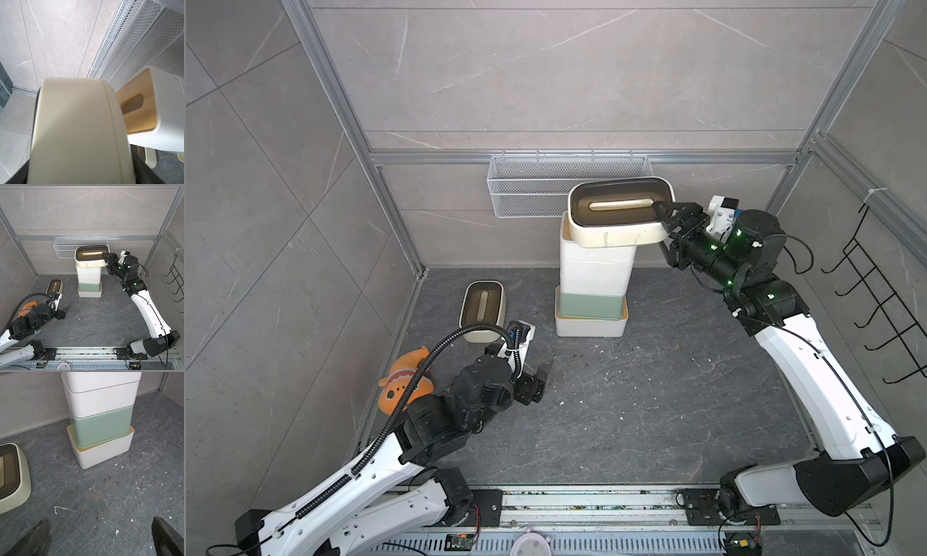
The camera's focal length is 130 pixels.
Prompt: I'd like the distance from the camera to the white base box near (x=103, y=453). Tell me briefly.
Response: Maybe 17.0 inches.

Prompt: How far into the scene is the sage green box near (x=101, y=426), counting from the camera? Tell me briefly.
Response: It's about 13.8 inches away.

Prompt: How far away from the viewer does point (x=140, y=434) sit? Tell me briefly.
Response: Roughly 21.3 inches from the viewpoint.

